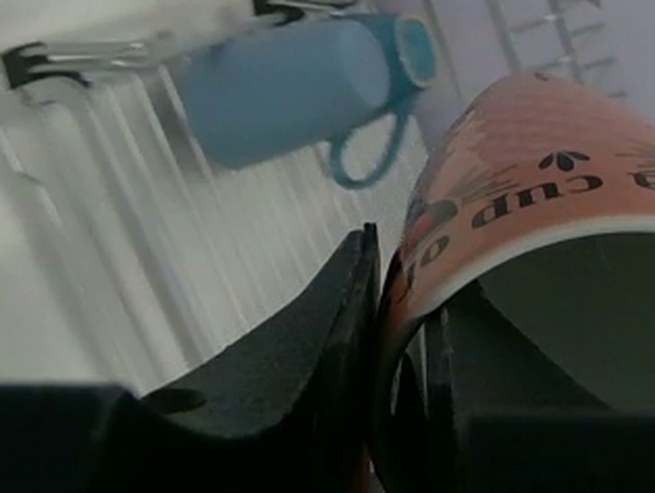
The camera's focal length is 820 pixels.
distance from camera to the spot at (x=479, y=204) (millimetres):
113
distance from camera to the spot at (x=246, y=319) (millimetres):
571
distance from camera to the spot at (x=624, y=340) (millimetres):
152
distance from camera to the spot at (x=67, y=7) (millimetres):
489
